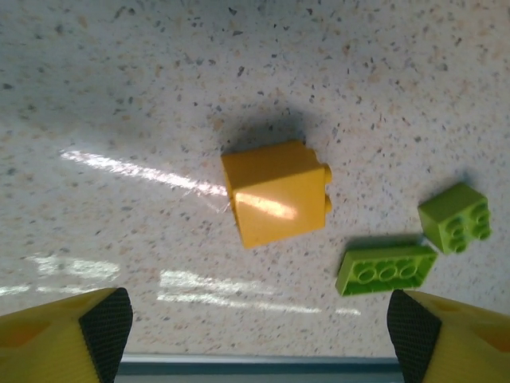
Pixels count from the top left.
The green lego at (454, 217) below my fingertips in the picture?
No.
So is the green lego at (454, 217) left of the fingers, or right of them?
Right.
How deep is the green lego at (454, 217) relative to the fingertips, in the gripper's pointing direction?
87 millimetres.
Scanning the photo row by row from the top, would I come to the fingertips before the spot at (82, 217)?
No.
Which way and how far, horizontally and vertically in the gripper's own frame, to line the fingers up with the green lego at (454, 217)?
113 millimetres to the right, 22 millimetres down.
